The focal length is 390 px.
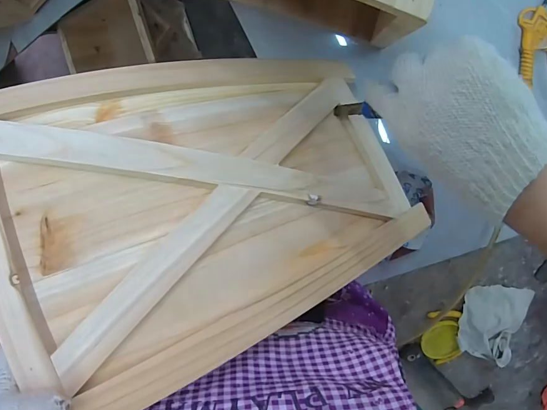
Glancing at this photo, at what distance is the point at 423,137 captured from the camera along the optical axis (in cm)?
22.0

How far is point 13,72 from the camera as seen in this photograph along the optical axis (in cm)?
126.3

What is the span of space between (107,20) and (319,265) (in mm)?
954

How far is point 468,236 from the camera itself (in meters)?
0.509

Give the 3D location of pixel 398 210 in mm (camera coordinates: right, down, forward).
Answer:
(119, 4, 354)

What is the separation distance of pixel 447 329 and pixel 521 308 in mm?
140

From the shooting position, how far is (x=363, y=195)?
13.55 inches

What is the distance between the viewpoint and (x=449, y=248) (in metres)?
0.521

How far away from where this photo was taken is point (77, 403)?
0.572 ft

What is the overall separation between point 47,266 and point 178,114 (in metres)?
0.148

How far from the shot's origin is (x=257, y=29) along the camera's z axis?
45.0cm

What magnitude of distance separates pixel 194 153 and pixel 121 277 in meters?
0.100

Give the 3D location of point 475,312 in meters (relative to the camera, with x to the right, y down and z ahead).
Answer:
(0.332, 0.166, 0.546)

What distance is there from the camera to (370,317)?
0.467 meters

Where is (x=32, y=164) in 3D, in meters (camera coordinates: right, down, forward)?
(-0.157, -0.031, 0.216)

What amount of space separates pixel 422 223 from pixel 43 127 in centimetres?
34.1

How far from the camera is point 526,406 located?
61.4 centimetres
